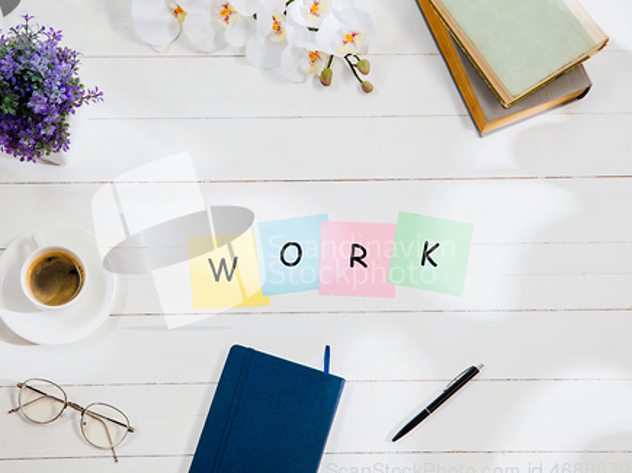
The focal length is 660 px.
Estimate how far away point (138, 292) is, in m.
0.695
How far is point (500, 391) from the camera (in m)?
0.690
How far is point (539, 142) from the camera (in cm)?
72.0
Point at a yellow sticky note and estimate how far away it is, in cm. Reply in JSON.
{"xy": [224, 272], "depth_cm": 69.8}
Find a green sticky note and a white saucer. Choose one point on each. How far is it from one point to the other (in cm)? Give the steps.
Green sticky note: at (430, 254), depth ≈ 70.1 cm
White saucer: at (54, 319), depth ≈ 66.1 cm
Difference in the image plane ≈ 39.0 cm
Depth difference = 70.1 - 66.1 = 4.0 cm
Total distance = √(difference in the image plane² + depth difference²) = √(39.0² + 4.0²) = 39.2 cm
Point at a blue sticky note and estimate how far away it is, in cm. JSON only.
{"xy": [289, 254], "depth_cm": 70.2}
